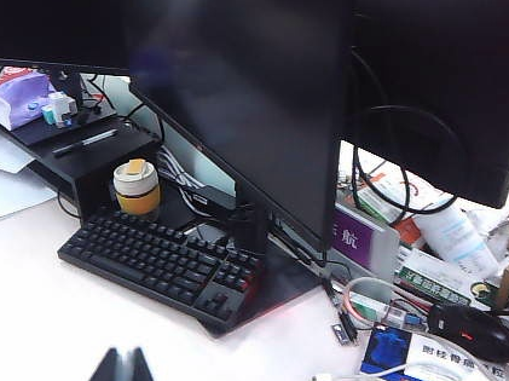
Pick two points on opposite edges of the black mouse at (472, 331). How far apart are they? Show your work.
True size ≈ 5.4 cm
Endpoints: (464, 348), (482, 312)
Size in the image = √((482 − 464)² + (348 − 312)²) = 40 px
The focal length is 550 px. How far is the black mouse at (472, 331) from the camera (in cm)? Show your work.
Depth = focal length × true size / size in the image = 550 × 5.4 / 40 = 74.2 cm
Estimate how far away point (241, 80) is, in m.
0.674
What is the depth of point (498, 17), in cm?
62.4
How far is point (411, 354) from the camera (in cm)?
76.4
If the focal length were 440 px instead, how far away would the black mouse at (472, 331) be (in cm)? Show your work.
Depth = focal length × true size / size in the image = 440 × 5.4 / 40 = 59.4 cm
